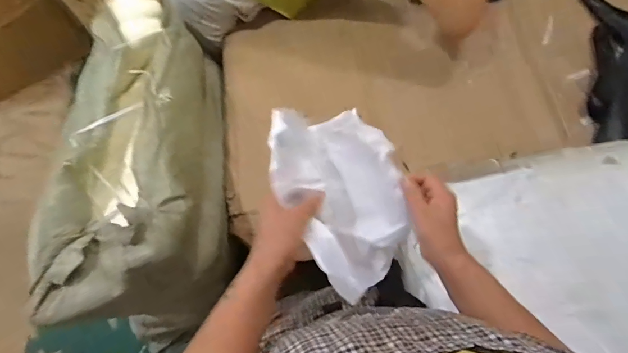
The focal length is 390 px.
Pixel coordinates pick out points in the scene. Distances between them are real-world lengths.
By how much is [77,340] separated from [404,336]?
4.975 ft

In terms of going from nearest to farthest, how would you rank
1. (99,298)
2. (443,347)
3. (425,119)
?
(443,347)
(99,298)
(425,119)

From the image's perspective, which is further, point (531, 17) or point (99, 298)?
point (531, 17)

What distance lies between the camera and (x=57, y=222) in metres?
0.606

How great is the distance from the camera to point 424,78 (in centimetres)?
92.9

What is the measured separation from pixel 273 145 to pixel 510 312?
33.0 centimetres

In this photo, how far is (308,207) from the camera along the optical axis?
475 millimetres

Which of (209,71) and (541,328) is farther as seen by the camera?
(209,71)

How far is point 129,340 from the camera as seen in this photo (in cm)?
143.8

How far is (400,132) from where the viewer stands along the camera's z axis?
92.8 cm

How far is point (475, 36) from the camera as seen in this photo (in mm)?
917

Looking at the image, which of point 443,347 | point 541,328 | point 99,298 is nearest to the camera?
point 443,347

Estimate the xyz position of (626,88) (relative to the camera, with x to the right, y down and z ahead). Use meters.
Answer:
(0.638, -0.179, 0.790)

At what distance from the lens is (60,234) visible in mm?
606

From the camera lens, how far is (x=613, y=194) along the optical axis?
28.13 inches

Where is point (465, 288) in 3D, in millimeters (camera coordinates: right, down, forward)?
(178, 131, 453)

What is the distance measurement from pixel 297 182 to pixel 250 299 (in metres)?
0.151

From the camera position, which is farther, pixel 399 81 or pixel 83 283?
pixel 399 81

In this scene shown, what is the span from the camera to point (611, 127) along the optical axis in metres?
0.810

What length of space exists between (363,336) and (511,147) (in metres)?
0.699

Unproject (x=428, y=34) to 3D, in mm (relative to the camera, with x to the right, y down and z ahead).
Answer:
(283, -351, 954)

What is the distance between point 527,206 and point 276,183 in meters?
0.496

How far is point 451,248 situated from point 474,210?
0.283 meters
